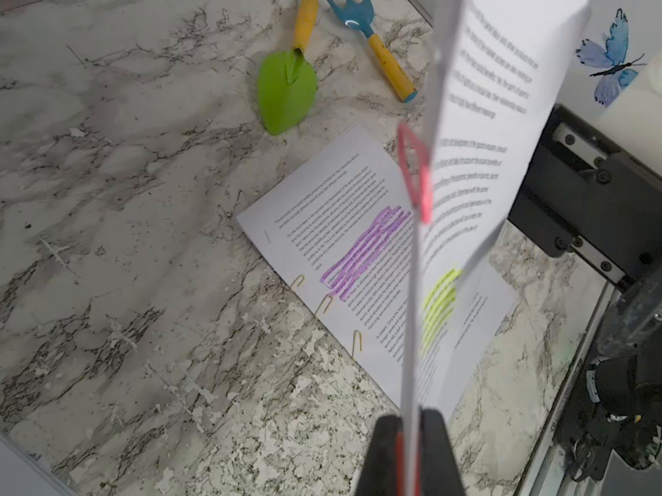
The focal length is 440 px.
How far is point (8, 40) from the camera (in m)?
0.43
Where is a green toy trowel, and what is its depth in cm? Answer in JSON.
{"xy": [289, 78], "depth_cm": 53.6}
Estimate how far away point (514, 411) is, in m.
0.51
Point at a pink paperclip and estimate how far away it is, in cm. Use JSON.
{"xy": [423, 173], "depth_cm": 8.6}
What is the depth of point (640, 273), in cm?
22.4
